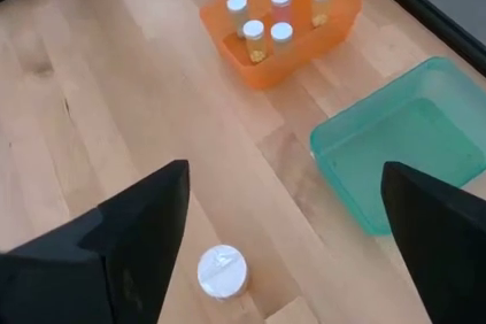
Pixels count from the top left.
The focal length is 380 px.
Is it false that the white cap at (223,267) is closer to the camera than the white-capped bottle at (236,1)? Answer: no
To make 'the white cap at (223,267) is ___ the camera than the white-capped bottle at (236,1)' false, which would you put in the blank, farther from or closer to? Answer: farther from
